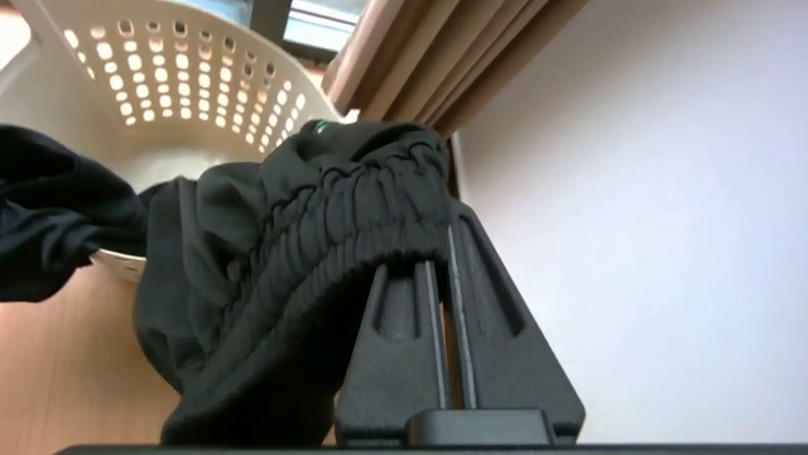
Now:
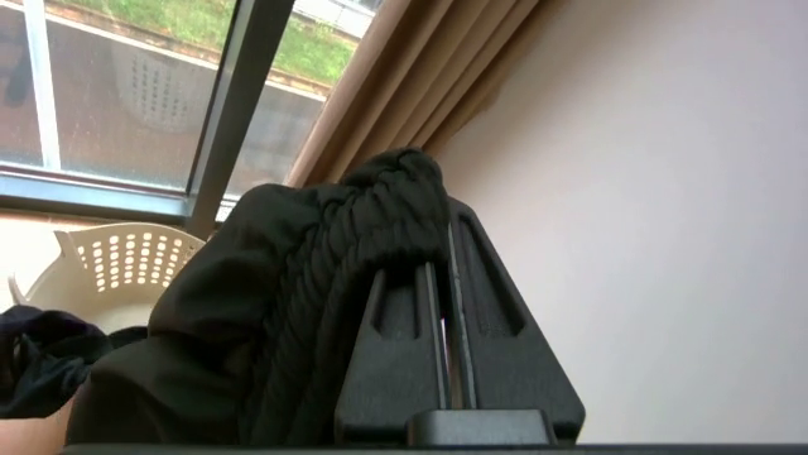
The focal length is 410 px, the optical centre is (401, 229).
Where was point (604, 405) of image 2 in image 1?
[732, 394]
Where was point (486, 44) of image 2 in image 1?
out of view
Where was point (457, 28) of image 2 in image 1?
out of view
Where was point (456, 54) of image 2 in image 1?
out of view
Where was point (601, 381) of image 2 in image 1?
[738, 364]
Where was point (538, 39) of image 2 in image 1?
out of view
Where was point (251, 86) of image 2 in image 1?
out of view
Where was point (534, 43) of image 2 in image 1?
out of view
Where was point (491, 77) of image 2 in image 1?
out of view
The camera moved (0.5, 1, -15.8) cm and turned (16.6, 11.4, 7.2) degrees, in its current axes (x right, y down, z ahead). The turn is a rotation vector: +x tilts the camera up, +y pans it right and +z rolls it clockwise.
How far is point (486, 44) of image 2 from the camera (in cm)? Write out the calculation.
Same point in image 1: out of view, so can't triangulate
Depth by eye ≈ 84.1 cm
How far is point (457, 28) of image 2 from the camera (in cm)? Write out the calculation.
Same point in image 1: out of view, so can't triangulate
Depth by eye ≈ 76.6 cm
